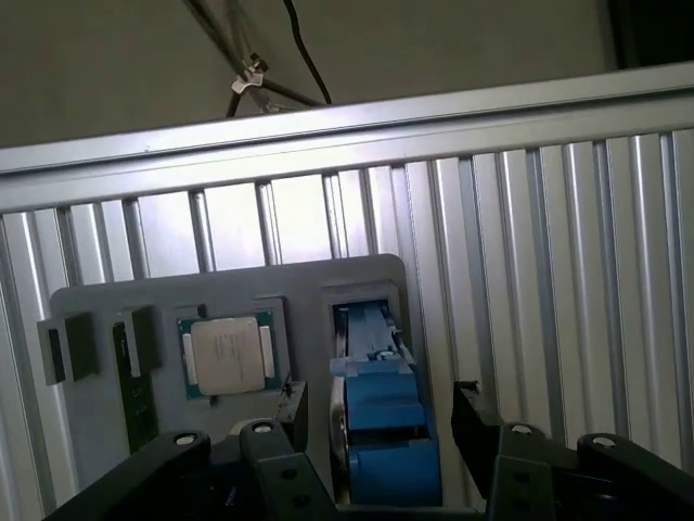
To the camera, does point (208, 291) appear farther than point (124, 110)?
No

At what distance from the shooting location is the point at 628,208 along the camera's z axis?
0.253 m

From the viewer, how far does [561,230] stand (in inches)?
9.97

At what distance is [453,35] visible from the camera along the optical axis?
100.9 centimetres

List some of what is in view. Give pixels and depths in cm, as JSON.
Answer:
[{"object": "raised aluminium edge rail", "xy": [325, 141], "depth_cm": 25.0}]

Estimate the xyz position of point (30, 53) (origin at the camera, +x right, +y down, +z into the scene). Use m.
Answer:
(-0.750, -0.506, 1.010)

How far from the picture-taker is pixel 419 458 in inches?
4.01

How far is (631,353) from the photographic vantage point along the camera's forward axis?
0.257m

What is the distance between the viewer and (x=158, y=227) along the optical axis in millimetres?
249

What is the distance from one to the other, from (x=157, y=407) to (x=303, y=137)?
17.8cm

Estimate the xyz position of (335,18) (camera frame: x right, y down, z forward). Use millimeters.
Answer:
(-25, -583, 1003)

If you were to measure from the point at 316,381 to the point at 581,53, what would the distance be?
112.2 cm

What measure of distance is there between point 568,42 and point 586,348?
1034 millimetres

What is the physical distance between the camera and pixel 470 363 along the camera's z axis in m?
0.255

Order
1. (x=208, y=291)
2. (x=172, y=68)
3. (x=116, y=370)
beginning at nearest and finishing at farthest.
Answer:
(x=116, y=370), (x=208, y=291), (x=172, y=68)

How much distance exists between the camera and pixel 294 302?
0.245 metres

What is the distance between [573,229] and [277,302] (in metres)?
0.179
